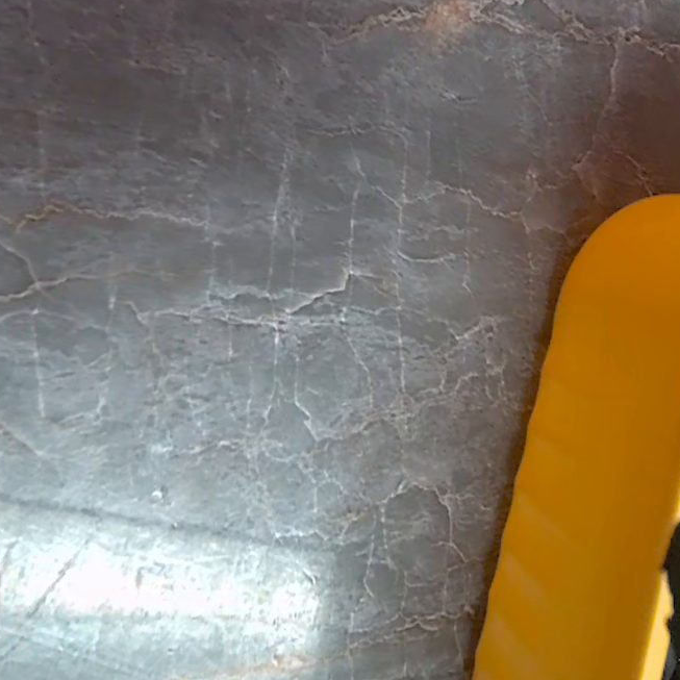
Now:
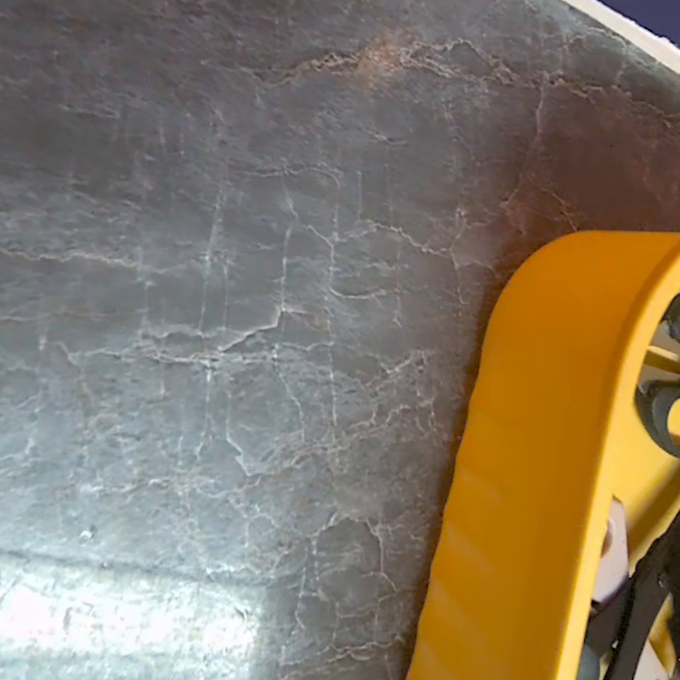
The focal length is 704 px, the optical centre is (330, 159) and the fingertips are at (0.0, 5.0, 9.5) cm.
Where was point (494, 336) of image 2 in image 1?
[566, 304]
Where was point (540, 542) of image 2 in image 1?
[620, 513]
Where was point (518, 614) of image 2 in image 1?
[595, 586]
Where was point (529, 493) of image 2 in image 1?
[610, 462]
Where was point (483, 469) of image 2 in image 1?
[558, 438]
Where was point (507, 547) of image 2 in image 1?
[583, 519]
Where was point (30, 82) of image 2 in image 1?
[97, 37]
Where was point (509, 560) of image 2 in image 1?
[586, 532]
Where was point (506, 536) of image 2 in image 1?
[582, 508]
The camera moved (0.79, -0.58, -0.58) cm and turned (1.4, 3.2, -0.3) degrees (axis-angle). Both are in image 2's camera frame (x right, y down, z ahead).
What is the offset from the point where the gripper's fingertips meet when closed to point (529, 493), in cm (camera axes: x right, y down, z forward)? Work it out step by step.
In image 1: (610, 462)
Lens distortion: small
Without the rotation = (610, 462) rotated by (-1.4, -3.2, 0.3) degrees = (567, 478)
Shift in x = 567 - 529 = 38 px
Pixels from centre = 567 - 330 = 237 px
Depth = (focal length × move right - pixels from centre × move ahead) / shift = (704 × 0.79 - 237 × (-0.58)) / 38 = (556.16 - (-137.46)) / 38 = 693.62 / 38 = 18.3 cm
Right of the camera ≈ 5.2 cm
Down from the camera ≈ 8.1 cm
Offset = (right, down, depth) - fingertips = (5.2, 8.1, 18.3) - (0.0, 5.0, 9.5) = (5.2, 3.1, 8.8) cm
Between the fingers? no
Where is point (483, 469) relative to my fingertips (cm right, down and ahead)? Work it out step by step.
In image 1: (558, 438)
Lens distortion: small
Without the rotation = (558, 438) rotated by (-1.4, -3.2, 0.3) degrees = (516, 454)
Shift in x = 516 - 483 = 33 px
Pixels from centre = 516 - 330 = 186 px
Depth = (focal length × move right - pixels from centre × move ahead) / shift = (704 × 0.79 - 186 × (-0.58)) / 33 = (556.16 - (-107.88)) / 33 = 664.04 / 33 = 20.1 cm
Right of the camera ≈ 4.4 cm
Down from the camera ≈ 8.3 cm
Offset = (right, down, depth) - fingertips = (4.4, 8.3, 20.1) - (0.0, 5.0, 9.5) = (4.4, 3.3, 10.6) cm
Between the fingers? no
